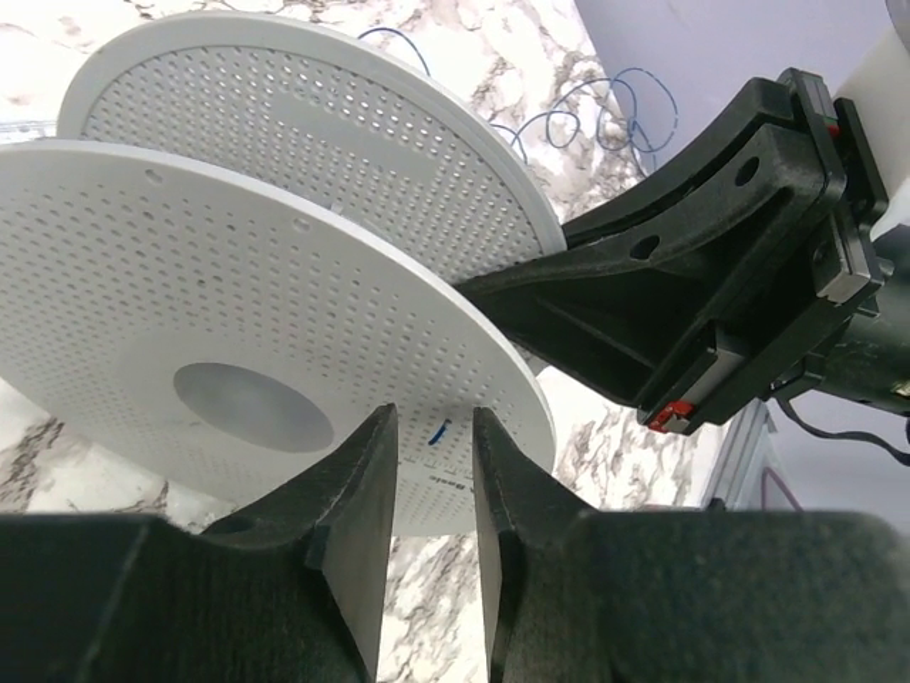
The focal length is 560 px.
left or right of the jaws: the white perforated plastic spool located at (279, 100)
Left, no doubt.

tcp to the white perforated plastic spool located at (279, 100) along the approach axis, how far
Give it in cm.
The white perforated plastic spool located at (279, 100): 7.9 cm.

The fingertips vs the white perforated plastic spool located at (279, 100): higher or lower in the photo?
In the photo, the fingertips appear lower than the white perforated plastic spool located at (279, 100).

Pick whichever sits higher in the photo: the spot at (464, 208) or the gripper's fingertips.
In the photo, the spot at (464, 208) appears higher than the gripper's fingertips.

